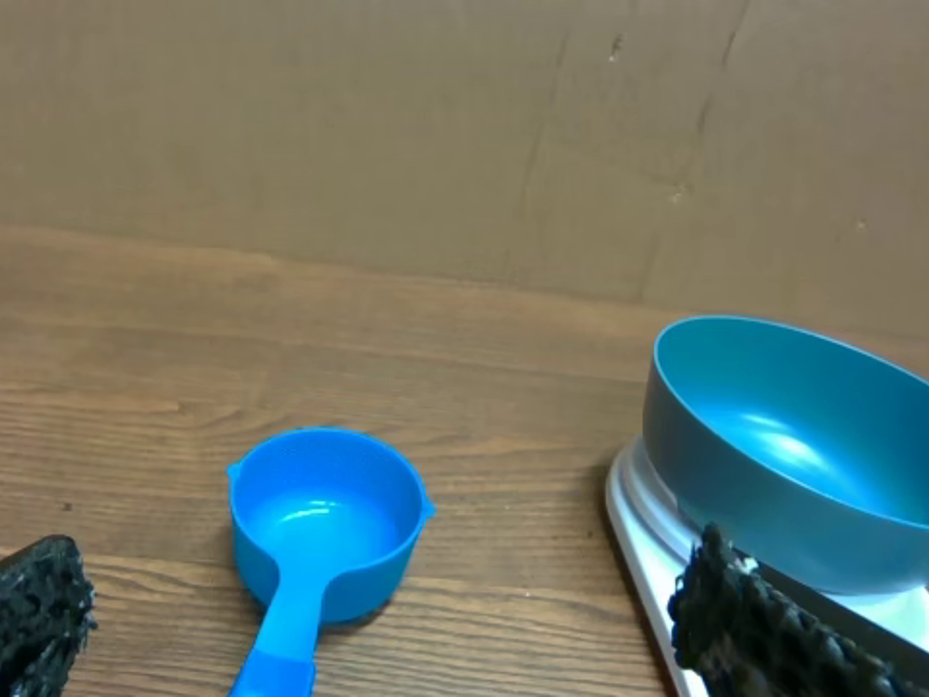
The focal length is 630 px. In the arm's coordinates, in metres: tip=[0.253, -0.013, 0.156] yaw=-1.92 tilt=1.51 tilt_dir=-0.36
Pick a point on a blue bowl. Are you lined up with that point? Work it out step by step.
Blue bowl: pixel (844, 467)
Going straight down, the gripper lands: below the image
Offset right in the image ≈ 0.276 m
Offset up in the image ≈ 0.211 m
Image right, in the arm's axes = (cos(yaw), sin(yaw)) = (cos(-1.92), sin(-1.92)) = (-0.342, -0.940)
Image up, in the arm's axes = (-sin(yaw), cos(yaw)) = (0.940, -0.342)
Move = offset right × image right + offset up × image up = 0.276 × (-0.342, -0.940) + 0.211 × (0.940, -0.342) = (0.104, -0.332) m
New position = tip + move = (0.253, -0.013) + (0.104, -0.332) = (0.357, -0.345) m
Length of the move = √(0.104² + (-0.332)²) = 0.348 m
Lined up (within 0.02 m)? 0.348 ≥ 0.02, so no
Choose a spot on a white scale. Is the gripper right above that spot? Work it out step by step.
White scale: pixel (655, 535)
Going straight down, the gripper lands: below the image
Offset right in the image ≈ 0.154 m
Offset up in the image ≈ 0.164 m
Image right, in the arm's axes = (cos(yaw), sin(yaw)) = (cos(-1.92), sin(-1.92)) = (-0.342, -0.940)
Image up, in the arm's axes = (-sin(yaw), cos(yaw)) = (0.940, -0.342)
Move = offset right × image right + offset up × image up = 0.154 × (-0.342, -0.940) + 0.164 × (0.940, -0.342) = (0.101, -0.201) m
New position = tip + move = (0.253, -0.013) + (0.101, -0.201) = (0.354, -0.214) m
Length of the move = √(0.101² + (-0.201)²) = 0.225 m
Lined up (within 0.02 m)? 0.225 ≥ 0.02, so no
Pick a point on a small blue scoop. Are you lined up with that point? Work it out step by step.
Small blue scoop: pixel (331, 510)
Going straight down, the gripper lands: below the image
Offset right in the image ≈ -0.008 m
Offset up in the image ≈ 0.169 m
Image right, in the arm's axes = (cos(yaw), sin(yaw)) = (cos(-1.92), sin(-1.92)) = (-0.342, -0.940)
Image up, in the arm's axes = (-sin(yaw), cos(yaw)) = (0.940, -0.342)
Move = offset right × image right + offset up × image up = -0.008 × (-0.342, -0.940) + 0.169 × (0.940, -0.342) = (0.162, -0.050) m
New position = tip + move = (0.253, -0.013) + (0.162, -0.050) = (0.415, -0.063) m
Length of the move = √(0.162² + (-0.050)²) = 0.170 m
Lined up (within 0.02 m)? 0.170 ≥ 0.02, so no
